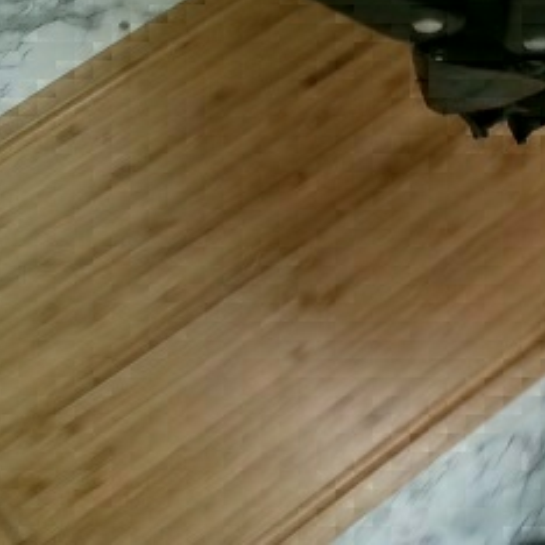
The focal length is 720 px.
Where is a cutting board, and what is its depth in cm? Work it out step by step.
Position in the image: (255, 301)
Opposite edges: (124, 40), (404, 480)
Size in the image = sqrt((404 - 124)^2 + (480 - 40)^2) = 522 px
Physical size ≈ 29.6 cm
Distance from the camera = focal length * physical size / size in the image = 720 * 29.6 / 522 = 40.8 cm
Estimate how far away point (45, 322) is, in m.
0.386
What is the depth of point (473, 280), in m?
0.398
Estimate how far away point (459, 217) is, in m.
0.404
